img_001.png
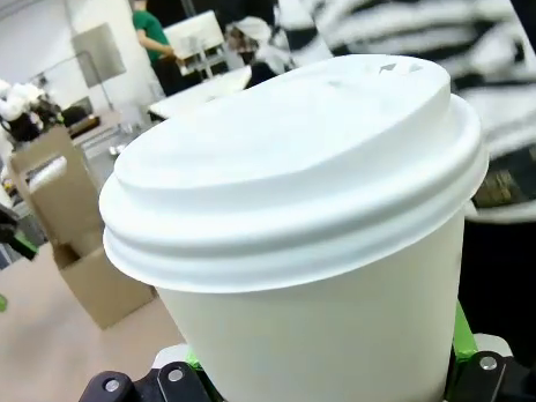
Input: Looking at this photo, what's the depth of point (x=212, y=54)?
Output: approximately 477.3 cm
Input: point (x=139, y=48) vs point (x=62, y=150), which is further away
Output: point (x=139, y=48)
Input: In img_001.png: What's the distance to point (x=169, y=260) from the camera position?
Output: approximately 6.7 cm
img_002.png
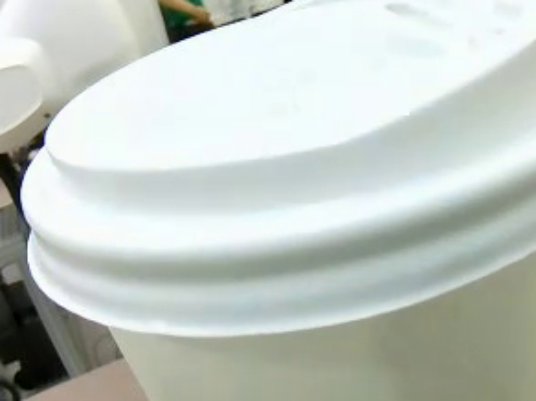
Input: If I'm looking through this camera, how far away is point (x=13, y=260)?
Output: approximately 207.4 cm
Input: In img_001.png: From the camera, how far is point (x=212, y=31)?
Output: approximately 449.5 cm
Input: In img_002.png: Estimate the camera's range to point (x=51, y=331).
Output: approximately 227.8 cm
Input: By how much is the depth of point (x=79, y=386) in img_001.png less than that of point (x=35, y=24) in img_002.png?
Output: 10.1 cm
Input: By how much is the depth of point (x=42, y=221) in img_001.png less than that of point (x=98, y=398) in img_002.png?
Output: 43.6 cm
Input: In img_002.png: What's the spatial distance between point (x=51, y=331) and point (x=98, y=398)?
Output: approximately 147.0 cm
